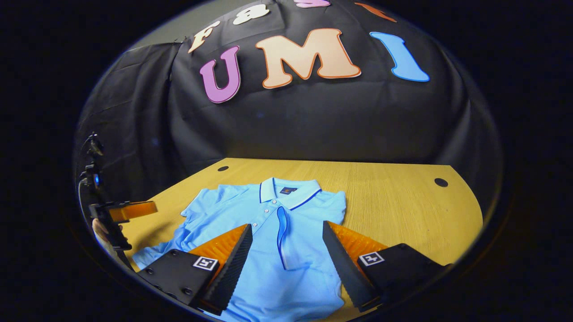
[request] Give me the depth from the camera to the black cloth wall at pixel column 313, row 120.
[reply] Roughly 49.3cm.
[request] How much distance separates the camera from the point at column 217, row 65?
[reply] Roughly 46.1cm.
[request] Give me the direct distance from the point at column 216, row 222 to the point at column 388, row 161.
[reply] Roughly 60.5cm.
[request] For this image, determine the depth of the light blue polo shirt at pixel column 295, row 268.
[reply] Roughly 15.8cm.
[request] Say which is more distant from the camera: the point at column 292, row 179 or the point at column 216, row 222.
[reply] The point at column 292, row 179.
